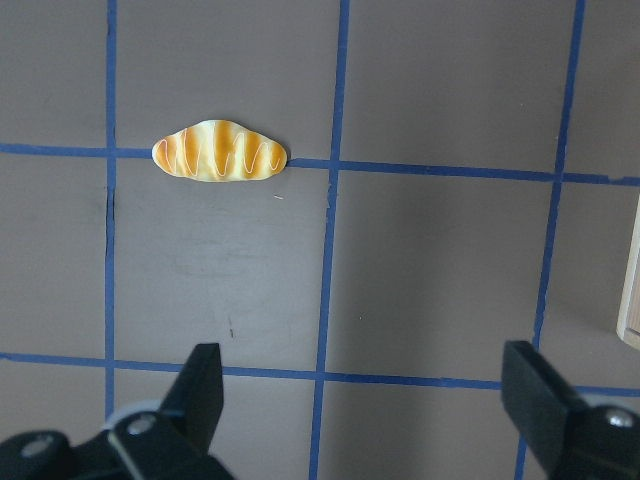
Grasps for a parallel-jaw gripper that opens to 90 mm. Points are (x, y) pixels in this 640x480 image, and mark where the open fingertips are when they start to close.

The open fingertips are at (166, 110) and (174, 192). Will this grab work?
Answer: No

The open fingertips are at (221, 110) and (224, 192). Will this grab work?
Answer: Yes

